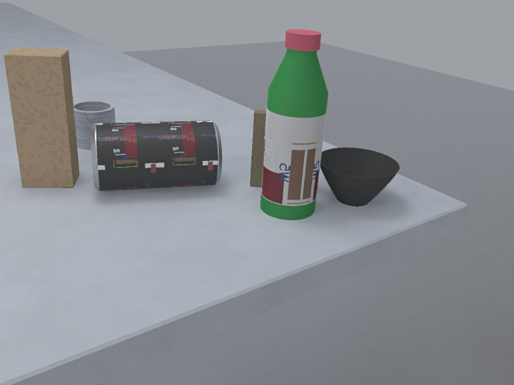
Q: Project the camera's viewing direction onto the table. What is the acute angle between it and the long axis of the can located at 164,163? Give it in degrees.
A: 74°
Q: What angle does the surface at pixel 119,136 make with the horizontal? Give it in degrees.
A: 34°
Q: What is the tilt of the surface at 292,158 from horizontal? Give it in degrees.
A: 90°
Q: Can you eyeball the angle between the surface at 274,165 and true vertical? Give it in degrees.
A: 0°
